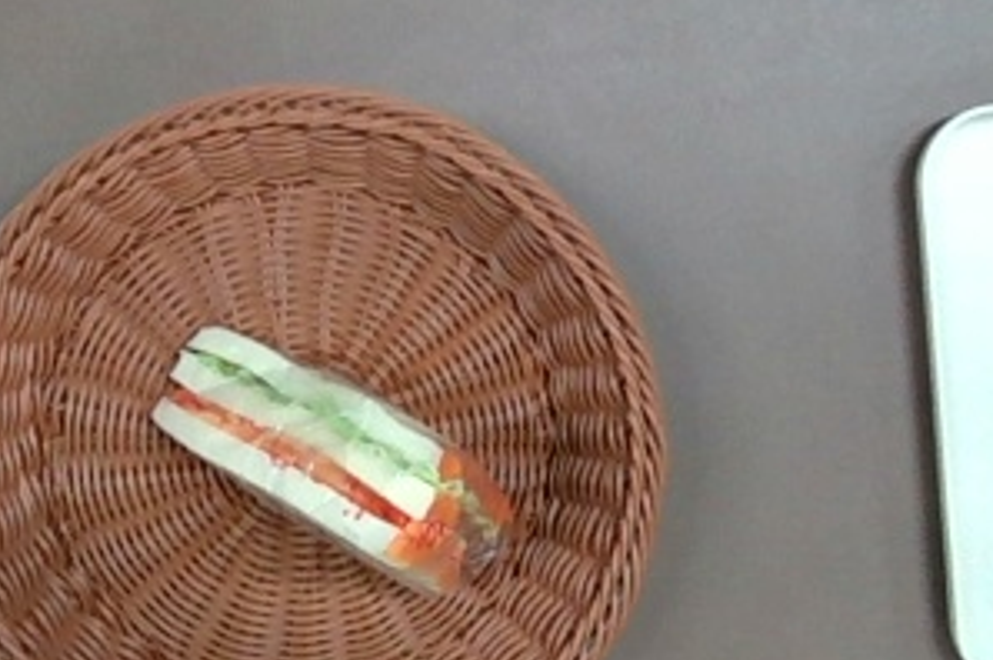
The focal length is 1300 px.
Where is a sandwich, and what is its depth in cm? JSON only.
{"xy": [334, 461], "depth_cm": 46.4}
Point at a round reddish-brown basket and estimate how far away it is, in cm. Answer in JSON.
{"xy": [98, 595], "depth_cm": 55.0}
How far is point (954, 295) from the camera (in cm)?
57.5
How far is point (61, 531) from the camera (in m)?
0.547
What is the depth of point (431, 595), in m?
0.549
